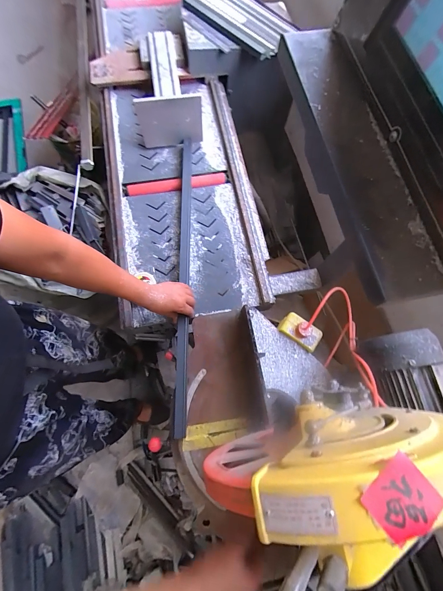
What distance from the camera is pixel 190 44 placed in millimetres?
911

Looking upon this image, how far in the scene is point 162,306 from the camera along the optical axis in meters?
0.632

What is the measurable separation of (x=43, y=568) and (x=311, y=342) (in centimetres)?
136.5

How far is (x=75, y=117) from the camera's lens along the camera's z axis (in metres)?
1.450

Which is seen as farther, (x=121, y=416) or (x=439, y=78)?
(x=121, y=416)

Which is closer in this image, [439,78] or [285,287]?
[439,78]

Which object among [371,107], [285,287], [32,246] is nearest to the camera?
[371,107]

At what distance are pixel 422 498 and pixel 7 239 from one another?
48.2 centimetres

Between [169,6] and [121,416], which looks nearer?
[121,416]

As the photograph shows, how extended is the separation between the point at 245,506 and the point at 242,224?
0.683 metres

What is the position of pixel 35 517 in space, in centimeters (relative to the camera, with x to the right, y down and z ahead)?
(-77.4, 92.1, 115.2)

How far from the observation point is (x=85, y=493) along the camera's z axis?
1181 mm

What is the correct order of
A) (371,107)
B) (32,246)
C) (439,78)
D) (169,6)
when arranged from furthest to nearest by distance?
(169,6) → (32,246) → (371,107) → (439,78)

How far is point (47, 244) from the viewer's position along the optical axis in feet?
1.295

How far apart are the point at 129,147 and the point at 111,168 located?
0.287 ft

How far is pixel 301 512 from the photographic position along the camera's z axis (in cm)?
22.7

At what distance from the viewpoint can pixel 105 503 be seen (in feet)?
3.855

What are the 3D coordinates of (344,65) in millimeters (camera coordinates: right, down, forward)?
(150, -280, 338)

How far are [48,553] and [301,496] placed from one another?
57.31 inches

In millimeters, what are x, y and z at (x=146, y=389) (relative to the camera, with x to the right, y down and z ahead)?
(-355, 440, 1306)

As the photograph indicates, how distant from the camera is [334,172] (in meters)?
0.295

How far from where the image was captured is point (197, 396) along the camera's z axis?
0.671 metres

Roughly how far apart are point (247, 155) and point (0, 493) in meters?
1.619
